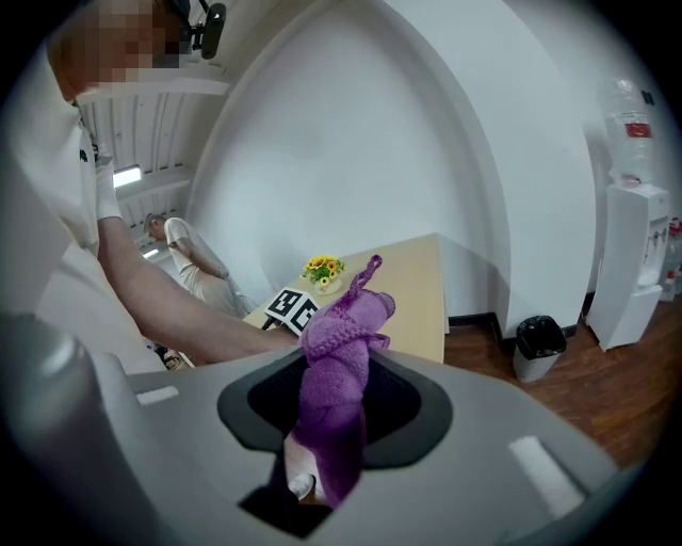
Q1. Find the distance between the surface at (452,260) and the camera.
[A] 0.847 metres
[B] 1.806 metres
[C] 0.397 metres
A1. [A]

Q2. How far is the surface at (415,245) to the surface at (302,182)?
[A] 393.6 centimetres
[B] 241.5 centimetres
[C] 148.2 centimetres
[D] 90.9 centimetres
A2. [D]

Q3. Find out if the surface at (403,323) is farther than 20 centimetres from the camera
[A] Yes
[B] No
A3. [A]

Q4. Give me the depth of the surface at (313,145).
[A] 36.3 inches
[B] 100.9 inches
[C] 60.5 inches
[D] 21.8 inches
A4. [A]

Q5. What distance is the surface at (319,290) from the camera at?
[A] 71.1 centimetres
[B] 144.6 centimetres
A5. [A]

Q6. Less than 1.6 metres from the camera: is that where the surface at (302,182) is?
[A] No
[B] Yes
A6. [B]

